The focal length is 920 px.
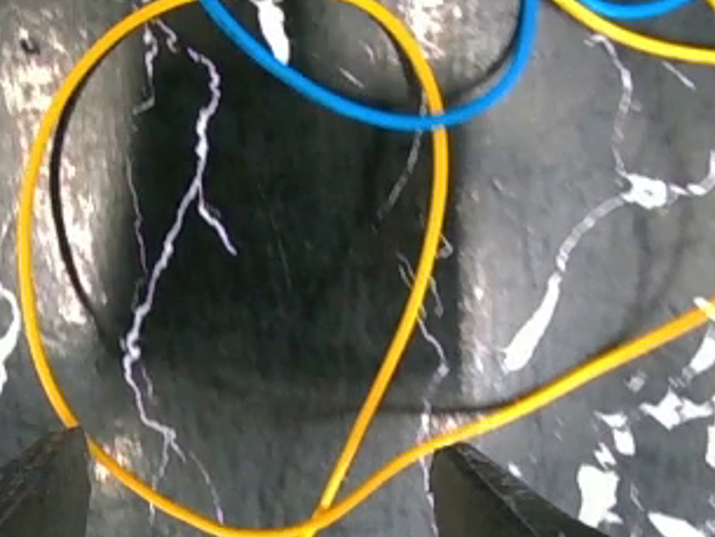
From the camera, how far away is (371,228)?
0.526 feet

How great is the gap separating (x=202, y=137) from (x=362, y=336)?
0.148 feet

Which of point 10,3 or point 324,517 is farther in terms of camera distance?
point 324,517

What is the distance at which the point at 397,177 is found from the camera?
158mm

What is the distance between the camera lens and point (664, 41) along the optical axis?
6.10 inches

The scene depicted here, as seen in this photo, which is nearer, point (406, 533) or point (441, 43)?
point (441, 43)

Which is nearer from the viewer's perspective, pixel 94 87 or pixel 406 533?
pixel 94 87

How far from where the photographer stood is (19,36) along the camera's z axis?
5.76 inches

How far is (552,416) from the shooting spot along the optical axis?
0.570ft

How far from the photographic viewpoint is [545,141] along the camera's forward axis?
0.158 metres

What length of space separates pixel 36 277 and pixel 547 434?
0.099 m

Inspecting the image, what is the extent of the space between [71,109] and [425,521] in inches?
4.00

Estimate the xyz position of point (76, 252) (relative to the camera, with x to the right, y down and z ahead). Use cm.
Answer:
(-4.9, -0.3, 15.7)

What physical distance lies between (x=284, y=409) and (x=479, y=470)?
0.049 meters

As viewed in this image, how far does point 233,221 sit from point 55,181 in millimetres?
31

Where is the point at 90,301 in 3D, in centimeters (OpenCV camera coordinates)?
(-4.8, 0.6, 16.0)

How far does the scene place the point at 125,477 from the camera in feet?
0.558

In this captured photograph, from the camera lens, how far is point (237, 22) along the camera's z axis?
148mm

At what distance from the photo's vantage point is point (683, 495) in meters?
0.181

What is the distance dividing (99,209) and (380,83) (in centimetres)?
5.2

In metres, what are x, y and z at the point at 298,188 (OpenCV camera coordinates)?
(-0.010, -0.013, 0.157)
